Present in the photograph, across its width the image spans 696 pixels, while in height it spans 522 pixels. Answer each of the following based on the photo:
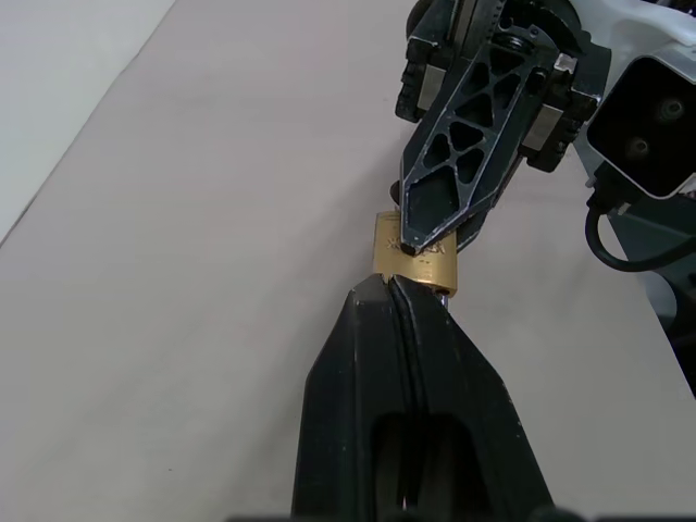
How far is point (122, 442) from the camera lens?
0.629ft

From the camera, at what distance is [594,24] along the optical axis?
13.3 cm

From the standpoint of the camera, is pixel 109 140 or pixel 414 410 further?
pixel 109 140

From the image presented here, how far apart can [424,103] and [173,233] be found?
0.633 feet

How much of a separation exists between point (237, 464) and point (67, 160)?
0.25 metres

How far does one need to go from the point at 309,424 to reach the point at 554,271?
263 mm

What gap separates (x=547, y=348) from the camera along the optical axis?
0.25 meters

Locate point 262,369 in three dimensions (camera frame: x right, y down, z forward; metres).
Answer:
(-0.044, 0.055, 0.221)

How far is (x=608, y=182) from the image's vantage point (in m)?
0.16

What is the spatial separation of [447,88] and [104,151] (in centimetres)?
28.8

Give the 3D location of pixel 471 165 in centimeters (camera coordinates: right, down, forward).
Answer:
(3.2, -2.5, 11.2)

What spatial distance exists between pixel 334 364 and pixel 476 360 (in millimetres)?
23

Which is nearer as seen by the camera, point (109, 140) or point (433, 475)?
point (433, 475)

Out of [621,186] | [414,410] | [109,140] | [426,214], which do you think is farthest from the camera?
[109,140]

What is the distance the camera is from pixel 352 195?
30.3 cm

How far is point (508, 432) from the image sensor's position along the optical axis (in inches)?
2.35

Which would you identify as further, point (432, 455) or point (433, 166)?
point (433, 166)

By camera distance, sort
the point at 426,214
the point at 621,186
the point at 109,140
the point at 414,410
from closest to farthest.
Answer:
the point at 414,410 → the point at 426,214 → the point at 621,186 → the point at 109,140

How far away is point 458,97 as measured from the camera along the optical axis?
0.12 meters

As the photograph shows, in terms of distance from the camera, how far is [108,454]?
0.19m

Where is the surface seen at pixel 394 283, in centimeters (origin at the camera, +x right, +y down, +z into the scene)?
(1.0, 0.4, 9.0)

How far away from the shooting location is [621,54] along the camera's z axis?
134mm

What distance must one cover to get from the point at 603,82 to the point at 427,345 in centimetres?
11.1
